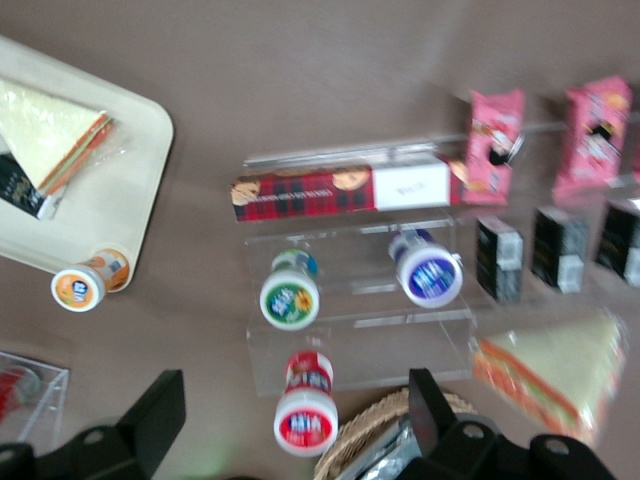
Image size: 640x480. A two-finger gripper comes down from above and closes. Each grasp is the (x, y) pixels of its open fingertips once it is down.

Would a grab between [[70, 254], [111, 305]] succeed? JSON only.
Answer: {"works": true}

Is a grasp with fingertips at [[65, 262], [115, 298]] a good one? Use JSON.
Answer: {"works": true}

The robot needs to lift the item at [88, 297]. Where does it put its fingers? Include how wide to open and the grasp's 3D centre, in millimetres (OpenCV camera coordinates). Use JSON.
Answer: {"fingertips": [[69, 256], [111, 304]], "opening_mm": 77, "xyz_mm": [-292, 50, 478]}

